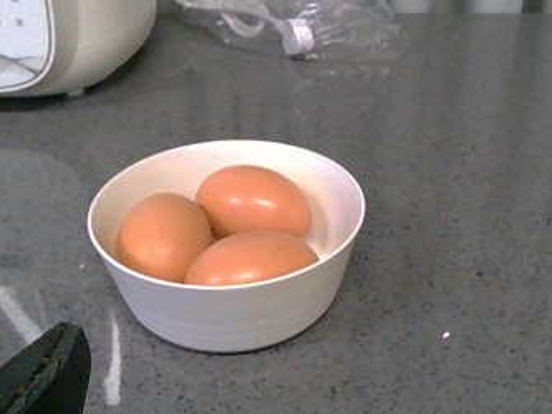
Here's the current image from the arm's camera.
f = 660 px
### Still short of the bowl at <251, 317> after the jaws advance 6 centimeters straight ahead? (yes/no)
Yes

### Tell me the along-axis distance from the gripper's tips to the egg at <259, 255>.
The egg at <259, 255> is 0.13 meters ahead.

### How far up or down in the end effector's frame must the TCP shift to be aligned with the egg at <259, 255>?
It's 0.08 meters down in the gripper's frame.

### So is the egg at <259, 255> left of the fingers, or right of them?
Left, no doubt.

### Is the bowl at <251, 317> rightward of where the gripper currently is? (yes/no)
No

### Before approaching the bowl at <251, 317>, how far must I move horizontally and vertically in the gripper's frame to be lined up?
Shift 0.02 meters left and 0.09 meters down.

